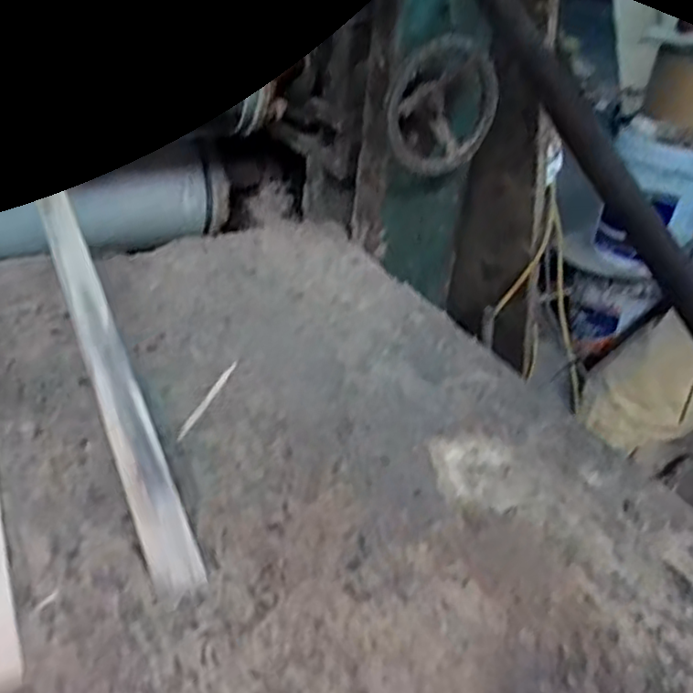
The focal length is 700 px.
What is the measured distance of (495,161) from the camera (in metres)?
1.059

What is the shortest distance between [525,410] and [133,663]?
444mm

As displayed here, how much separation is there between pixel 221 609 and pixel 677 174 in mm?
1586

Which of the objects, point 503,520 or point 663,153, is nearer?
point 503,520

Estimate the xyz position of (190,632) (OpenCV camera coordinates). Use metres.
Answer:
(-0.109, 0.199, 0.489)

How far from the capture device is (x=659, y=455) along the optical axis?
192.1cm

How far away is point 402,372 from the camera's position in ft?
2.516

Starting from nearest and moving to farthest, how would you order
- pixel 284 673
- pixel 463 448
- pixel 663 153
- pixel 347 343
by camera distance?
pixel 284 673
pixel 463 448
pixel 347 343
pixel 663 153

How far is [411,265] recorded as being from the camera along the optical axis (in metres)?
1.040

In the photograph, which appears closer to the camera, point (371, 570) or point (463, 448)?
point (371, 570)

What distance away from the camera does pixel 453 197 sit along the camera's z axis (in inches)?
40.27

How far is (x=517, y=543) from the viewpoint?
1.889 ft

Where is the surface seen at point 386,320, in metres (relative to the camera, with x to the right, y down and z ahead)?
(0.048, -0.031, 0.841)

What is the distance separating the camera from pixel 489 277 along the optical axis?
1223 millimetres

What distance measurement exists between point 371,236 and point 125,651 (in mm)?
677

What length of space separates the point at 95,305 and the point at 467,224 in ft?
2.174

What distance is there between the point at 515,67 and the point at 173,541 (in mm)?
754

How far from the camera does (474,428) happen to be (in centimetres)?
69.7

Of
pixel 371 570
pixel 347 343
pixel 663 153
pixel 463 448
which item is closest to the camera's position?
pixel 371 570

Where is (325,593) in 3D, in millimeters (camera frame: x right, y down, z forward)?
(-16, 185, 524)

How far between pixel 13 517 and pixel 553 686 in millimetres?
428

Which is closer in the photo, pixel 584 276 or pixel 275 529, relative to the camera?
pixel 275 529

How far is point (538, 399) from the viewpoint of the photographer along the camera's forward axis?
750 millimetres
